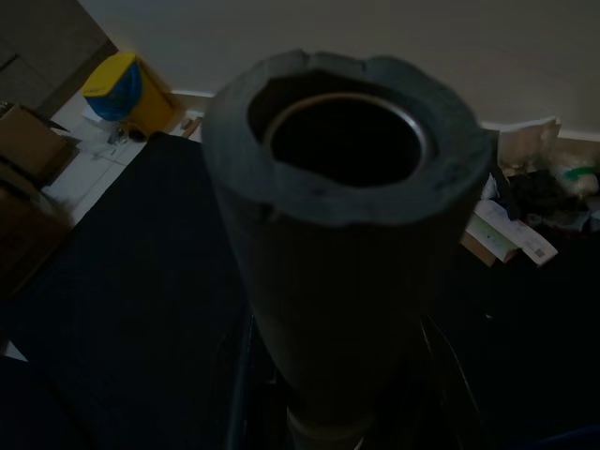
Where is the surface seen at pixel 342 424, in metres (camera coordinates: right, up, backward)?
(0.008, -0.039, -0.074)

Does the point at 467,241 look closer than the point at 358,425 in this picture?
No

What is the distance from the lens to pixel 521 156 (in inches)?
26.51

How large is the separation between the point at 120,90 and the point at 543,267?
1.218 meters

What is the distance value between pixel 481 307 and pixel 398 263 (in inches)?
26.20

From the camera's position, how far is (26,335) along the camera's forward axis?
3.398 feet

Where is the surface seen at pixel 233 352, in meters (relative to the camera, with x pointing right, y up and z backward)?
(-0.012, -0.023, -0.067)

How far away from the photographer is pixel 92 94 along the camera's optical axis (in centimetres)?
117.2

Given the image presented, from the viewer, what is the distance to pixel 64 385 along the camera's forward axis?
899mm

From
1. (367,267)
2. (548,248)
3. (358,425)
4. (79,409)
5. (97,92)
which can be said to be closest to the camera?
(367,267)

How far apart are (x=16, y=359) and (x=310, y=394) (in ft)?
3.997

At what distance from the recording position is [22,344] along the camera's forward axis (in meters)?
1.023

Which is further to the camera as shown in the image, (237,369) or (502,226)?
(502,226)

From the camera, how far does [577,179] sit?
62.7 cm

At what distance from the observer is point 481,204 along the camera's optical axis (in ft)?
2.283

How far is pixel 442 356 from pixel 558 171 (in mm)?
724

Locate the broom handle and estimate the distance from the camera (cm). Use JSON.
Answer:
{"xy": [342, 235], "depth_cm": 4.4}

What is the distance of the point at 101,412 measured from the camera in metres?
0.825
